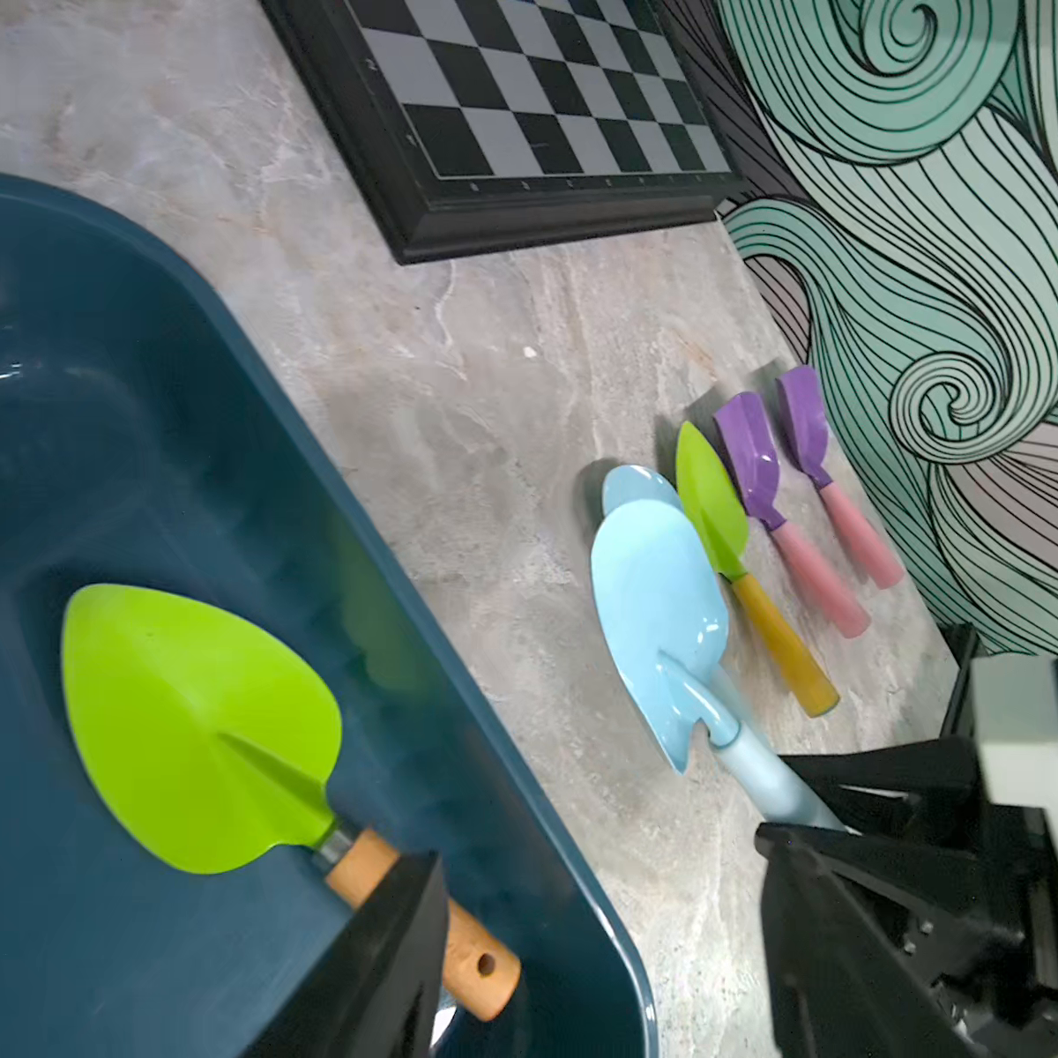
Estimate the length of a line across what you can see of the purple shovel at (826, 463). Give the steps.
Actual size ≈ 19.9 cm
Edge pixels: (786, 372), (882, 587)
Size in pixels = √((882 - 786)² + (587 - 372)²) = 235 px
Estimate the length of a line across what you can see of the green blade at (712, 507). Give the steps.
Actual size ≈ 10.3 cm
Edge pixels: (678, 436), (744, 573)
Size in pixels = √((744 - 678)² + (573 - 436)²) = 152 px
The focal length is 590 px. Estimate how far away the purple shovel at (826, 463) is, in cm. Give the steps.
Distance = focal length × actual size / size in pixels = 590 × 19.9 / 235 = 50.0 cm
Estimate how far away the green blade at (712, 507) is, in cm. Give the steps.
Distance = focal length × actual size / size in pixels = 590 × 10.3 / 152 = 40.0 cm
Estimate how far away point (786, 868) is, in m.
0.087
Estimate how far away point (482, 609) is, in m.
0.295
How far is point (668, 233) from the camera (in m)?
0.508
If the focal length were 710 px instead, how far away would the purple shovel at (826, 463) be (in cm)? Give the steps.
Distance = focal length × actual size / size in pixels = 710 × 19.9 / 235 = 60.1 cm
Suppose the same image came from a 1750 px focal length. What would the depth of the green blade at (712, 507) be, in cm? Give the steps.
Distance = focal length × actual size / size in pixels = 1750 × 10.3 / 152 = 118.6 cm
